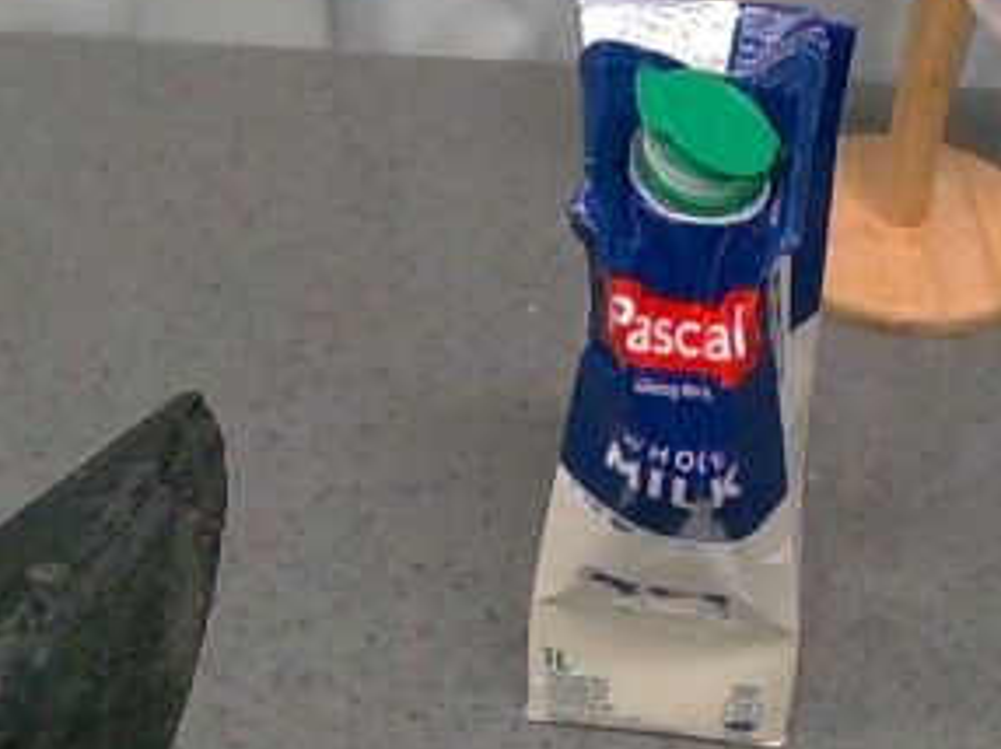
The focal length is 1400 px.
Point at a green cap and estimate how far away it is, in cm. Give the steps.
Location: (705, 155)
Edges: (639, 139), (779, 145)
Apparent size = sqrt((779 - 639)**2 + (145 - 139)**2) = 140 px
True size ~ 3.1 cm
Depth = focal length * true size / apparent size = 1400 * 3.1 / 140 = 31.0 cm
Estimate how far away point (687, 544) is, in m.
0.324
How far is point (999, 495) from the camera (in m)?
0.484
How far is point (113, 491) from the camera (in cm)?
8.5
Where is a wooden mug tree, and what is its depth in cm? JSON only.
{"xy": [943, 243], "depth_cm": 58.6}
